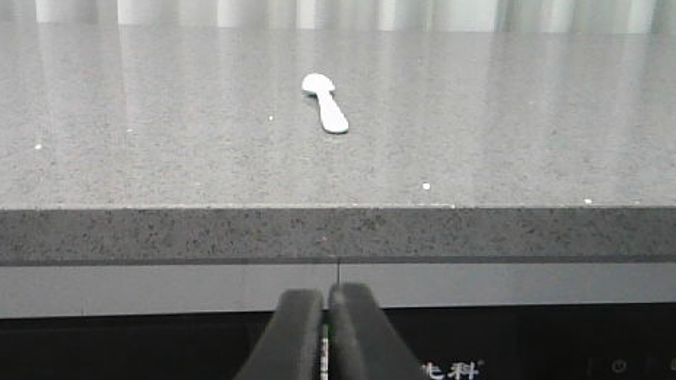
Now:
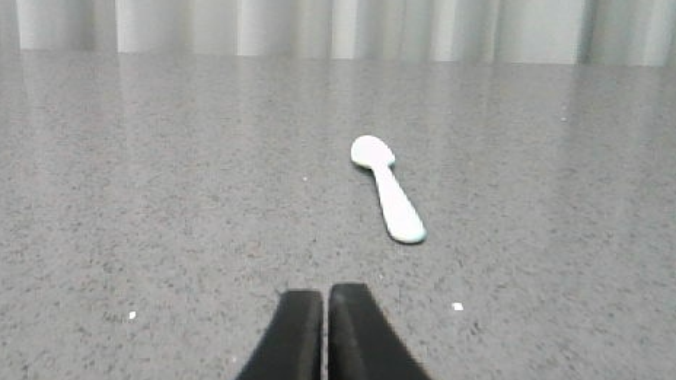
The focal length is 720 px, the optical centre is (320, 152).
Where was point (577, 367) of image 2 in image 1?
[429, 186]
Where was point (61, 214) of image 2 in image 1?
[94, 120]
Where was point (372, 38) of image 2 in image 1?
[328, 12]
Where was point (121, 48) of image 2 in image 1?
[121, 21]
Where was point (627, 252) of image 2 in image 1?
[484, 137]
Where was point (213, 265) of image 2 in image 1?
[202, 144]
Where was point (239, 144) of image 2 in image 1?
[219, 82]
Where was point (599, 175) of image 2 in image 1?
[483, 98]
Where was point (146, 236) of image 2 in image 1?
[155, 130]
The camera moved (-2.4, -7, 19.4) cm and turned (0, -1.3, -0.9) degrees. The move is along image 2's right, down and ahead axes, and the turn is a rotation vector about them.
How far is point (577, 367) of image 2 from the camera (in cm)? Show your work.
Same point in image 1: (429, 186)
Lens distortion: small
With the camera's turn undone = (429, 186) rotated by (0, 1.3, 0.9) degrees = (445, 188)
Parallax in y = 188 − 367 = -179 px
Pixels from centre = 188 − 152 = 36 px
Depth = (focal length × move down − pixels from centre × move ahead) ÷ parallax = (720 × (-7) − 36 × 19.4) ÷ (-179) = (-5040 − 698.4) ÷ (-179) = -5738.4 ÷ (-179) = 32.1 cm
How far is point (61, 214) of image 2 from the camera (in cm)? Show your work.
Same point in image 1: (94, 120)
Lens distortion: small
With the camera's turn undone = (94, 120) rotated by (0, 1.3, 0.9) degrees = (112, 117)
Parallax in y = 117 − 214 = -97 px
Pixels from centre = 117 − 152 = -35 px
Depth = (focal length × move down − pixels from centre × move ahead) ÷ parallax = (720 × (-7) − (-35) × 19.4) ÷ (-97) = (-5040 − (-679)) ÷ (-97) = -4361 ÷ (-97) = 45.0 cm
